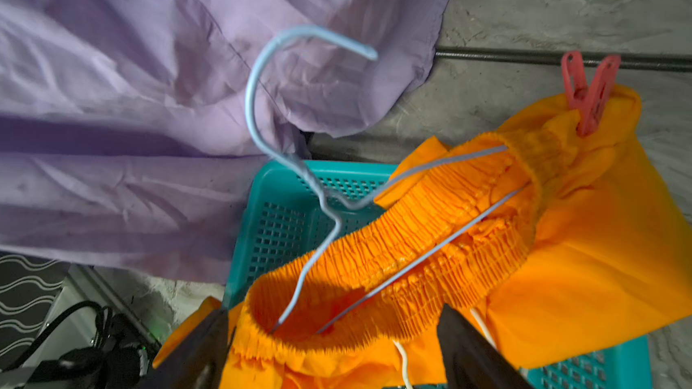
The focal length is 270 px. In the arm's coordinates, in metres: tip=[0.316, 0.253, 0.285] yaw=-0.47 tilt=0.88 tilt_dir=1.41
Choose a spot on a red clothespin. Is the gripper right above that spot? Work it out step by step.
Red clothespin: pixel (587, 97)
Where the gripper would land: (393, 304)
Gap right in the image ≈ 0.138 m
Gap up in the image ≈ 0.121 m
Image right, in the arm's axes = (cos(yaw), sin(yaw)) = (cos(-0.47), sin(-0.47)) = (0.892, -0.453)
Image up, in the arm's axes = (-sin(yaw), cos(yaw)) = (0.453, 0.892)
Move = gap right * image right + gap up * image up = 0.138 * (0.892, -0.453) + 0.121 * (0.453, 0.892) = (0.178, 0.045) m
New position = tip + move = (0.316, 0.253) + (0.178, 0.045) = (0.494, 0.298) m
Length of the move = sqrt(0.178^2 + 0.045^2) = 0.184 m
Lined up (within 0.02 m)? 0.184 >= 0.02, so no
